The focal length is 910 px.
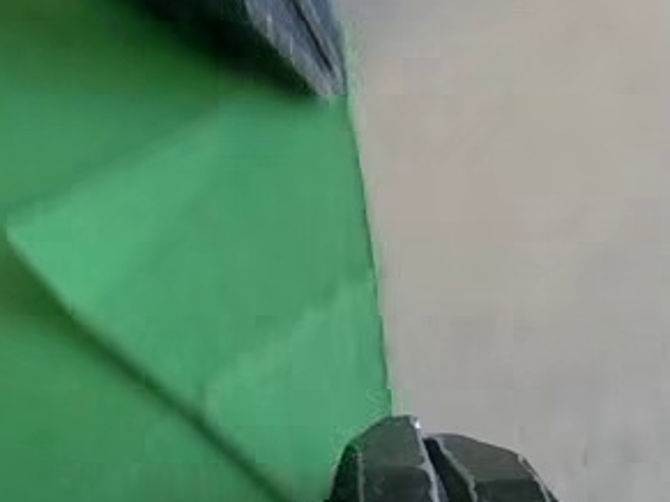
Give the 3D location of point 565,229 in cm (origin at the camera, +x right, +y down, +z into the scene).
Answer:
(3.2, -0.3, 12.5)

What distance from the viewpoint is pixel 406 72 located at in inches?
5.57

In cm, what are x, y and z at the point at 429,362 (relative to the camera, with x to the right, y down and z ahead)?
(1.2, 1.4, 11.4)

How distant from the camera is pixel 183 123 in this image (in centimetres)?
13.5

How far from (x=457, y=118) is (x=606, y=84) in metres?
0.03

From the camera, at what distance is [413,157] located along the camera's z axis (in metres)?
0.13

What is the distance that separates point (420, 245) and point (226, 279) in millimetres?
27

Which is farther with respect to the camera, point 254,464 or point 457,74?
point 457,74

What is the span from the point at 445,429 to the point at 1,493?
0.05 m

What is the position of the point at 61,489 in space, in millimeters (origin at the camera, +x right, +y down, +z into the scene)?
(-31, 27, 102)

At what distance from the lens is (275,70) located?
14.1 centimetres

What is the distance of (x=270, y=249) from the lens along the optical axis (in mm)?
124

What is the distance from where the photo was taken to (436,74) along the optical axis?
14.1cm

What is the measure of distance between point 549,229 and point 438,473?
0.176 ft

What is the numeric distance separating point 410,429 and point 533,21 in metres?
0.09

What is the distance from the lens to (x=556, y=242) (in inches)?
4.86

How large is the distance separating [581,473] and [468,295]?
0.03 metres

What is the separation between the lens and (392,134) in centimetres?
13.5

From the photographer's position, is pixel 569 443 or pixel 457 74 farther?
pixel 457 74

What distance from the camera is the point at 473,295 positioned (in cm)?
11.9
